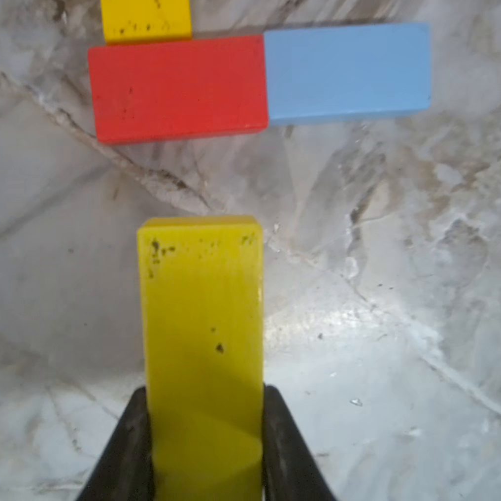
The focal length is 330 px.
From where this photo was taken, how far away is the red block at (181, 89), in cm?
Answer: ~10.9 cm.
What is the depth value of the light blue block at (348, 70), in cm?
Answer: ~11.4 cm.
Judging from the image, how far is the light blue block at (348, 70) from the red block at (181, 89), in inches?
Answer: ~2.3 in.
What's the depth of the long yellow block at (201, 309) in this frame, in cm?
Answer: ~7.6 cm.
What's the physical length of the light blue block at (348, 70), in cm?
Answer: ~5.9 cm.
